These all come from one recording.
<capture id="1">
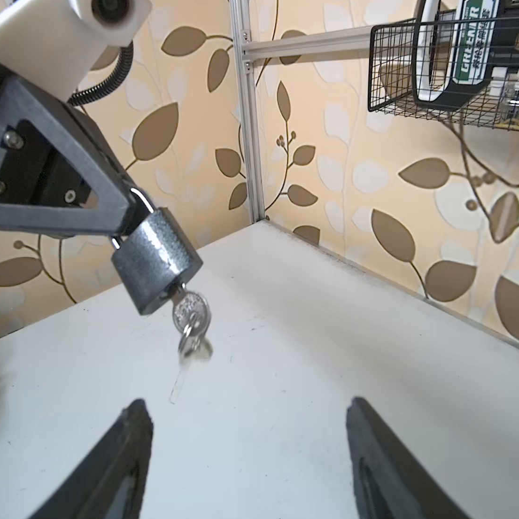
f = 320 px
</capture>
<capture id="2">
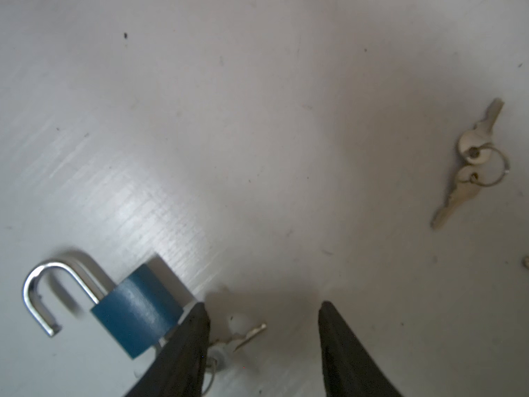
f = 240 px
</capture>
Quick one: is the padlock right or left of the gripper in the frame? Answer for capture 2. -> left
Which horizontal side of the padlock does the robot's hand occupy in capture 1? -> right
